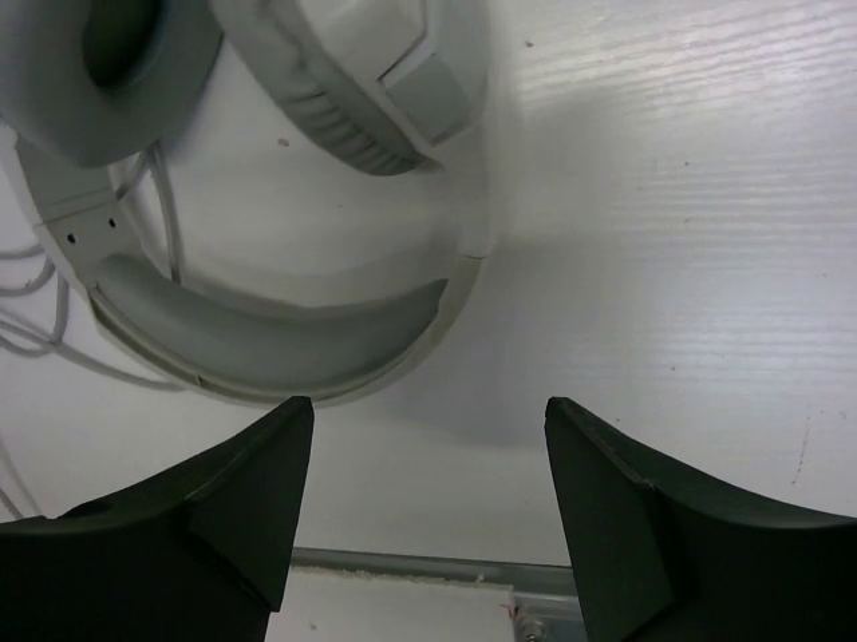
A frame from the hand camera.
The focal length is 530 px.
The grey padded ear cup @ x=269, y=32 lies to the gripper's left.
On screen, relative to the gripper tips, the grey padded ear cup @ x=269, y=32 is higher.
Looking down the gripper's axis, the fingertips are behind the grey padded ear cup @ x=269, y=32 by 1.7 inches.
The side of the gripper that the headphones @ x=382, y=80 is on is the left.
